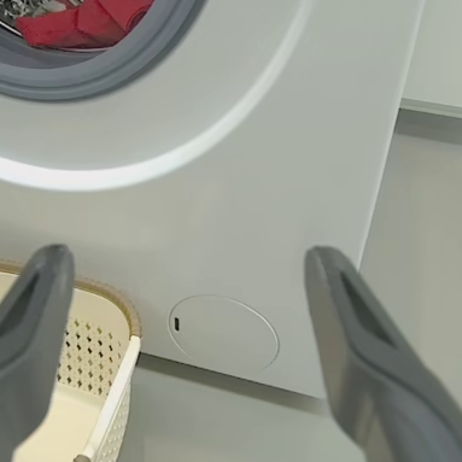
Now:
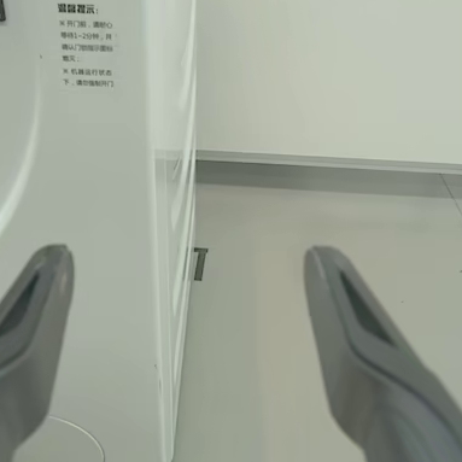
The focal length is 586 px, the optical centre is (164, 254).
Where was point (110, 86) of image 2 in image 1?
out of view
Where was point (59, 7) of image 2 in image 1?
out of view
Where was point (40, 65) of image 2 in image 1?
out of view
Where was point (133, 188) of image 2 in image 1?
[380, 88]
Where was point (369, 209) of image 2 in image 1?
out of view
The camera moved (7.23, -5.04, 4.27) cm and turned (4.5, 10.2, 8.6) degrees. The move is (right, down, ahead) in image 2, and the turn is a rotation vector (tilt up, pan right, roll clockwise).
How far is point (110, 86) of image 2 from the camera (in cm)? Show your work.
Same point in image 1: out of view, so can't triangulate
Depth by eye ≈ 31.9 cm
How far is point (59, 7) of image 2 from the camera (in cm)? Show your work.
Same point in image 1: out of view, so can't triangulate
Depth by eye ≈ 29.7 cm
